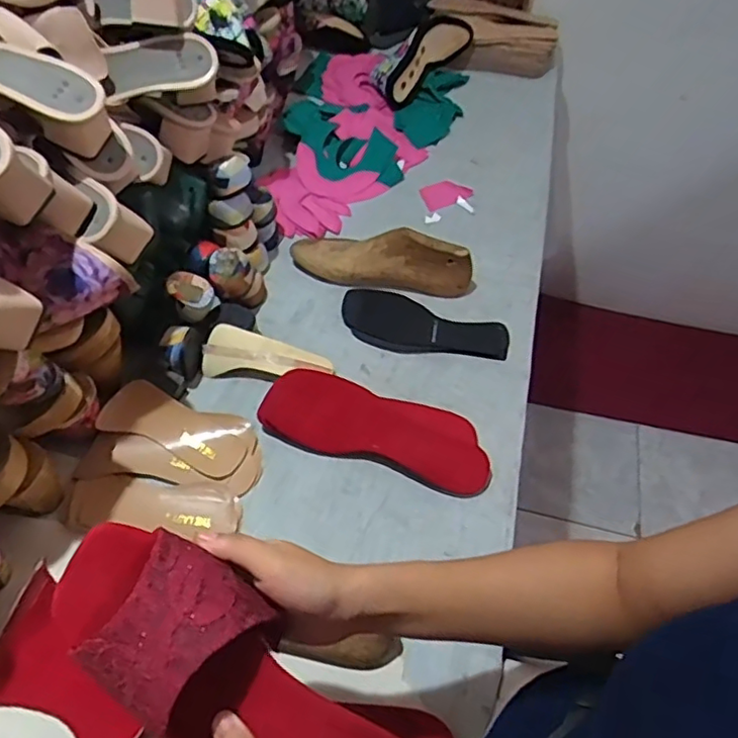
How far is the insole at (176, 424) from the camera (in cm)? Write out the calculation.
Edges: (110, 399), (246, 457)
Real size ≈ 15.8 cm
Size in the image = √((246 - 110)² + (457 - 399)²) = 148 px
Focal length ≈ 610 px
Distance = focal length × real size / size in the image = 610 × 15.8 / 148 = 65.1 cm
